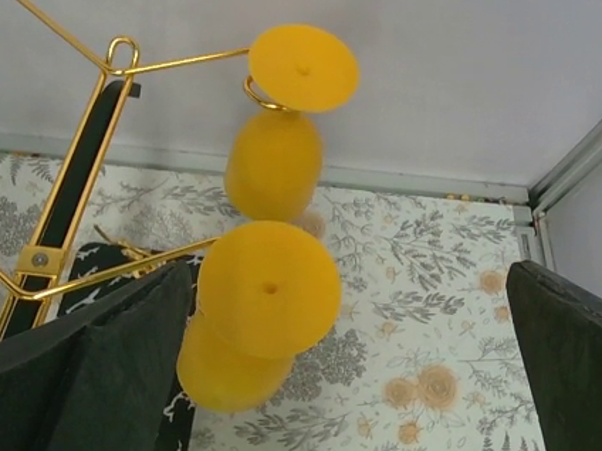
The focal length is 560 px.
Question: which is nearer, the surface at (x=225, y=40) or the surface at (x=154, y=126)
(1) the surface at (x=225, y=40) (2) the surface at (x=154, y=126)
Answer: 1

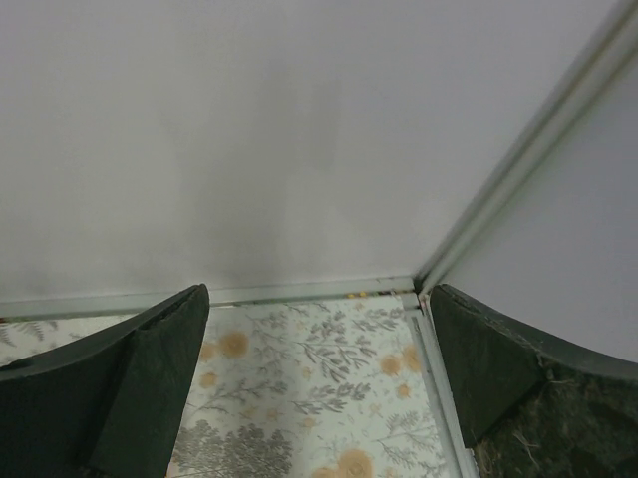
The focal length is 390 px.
Question: which is nearer, the surface at (x=559, y=332) or the surface at (x=411, y=304)
(1) the surface at (x=559, y=332) (2) the surface at (x=411, y=304)
Answer: 1

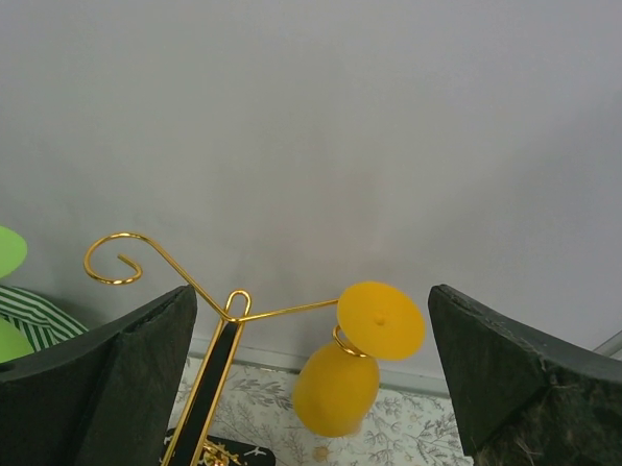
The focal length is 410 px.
Question: which is nearer, the surface at (x=301, y=146) or the surface at (x=36, y=430)
(1) the surface at (x=36, y=430) (2) the surface at (x=301, y=146)
Answer: 1

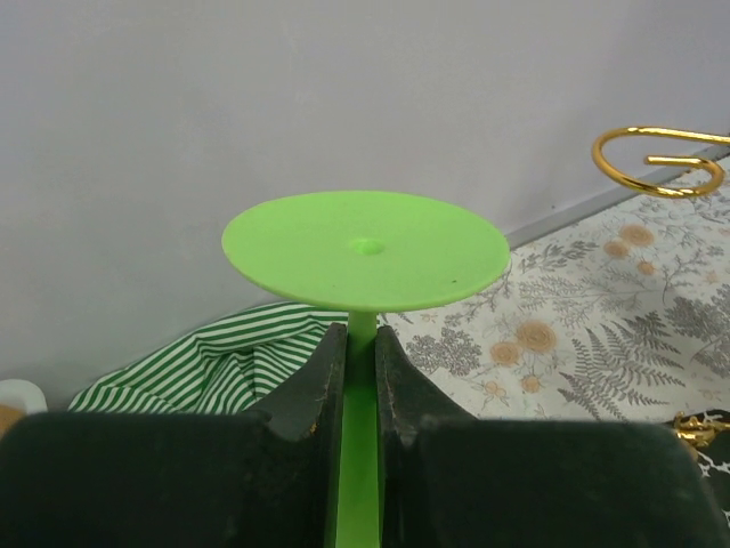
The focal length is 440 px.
Question: which is nearer, the surface at (x=629, y=109) or the surface at (x=327, y=198)
(1) the surface at (x=629, y=109) (2) the surface at (x=327, y=198)
Answer: 2

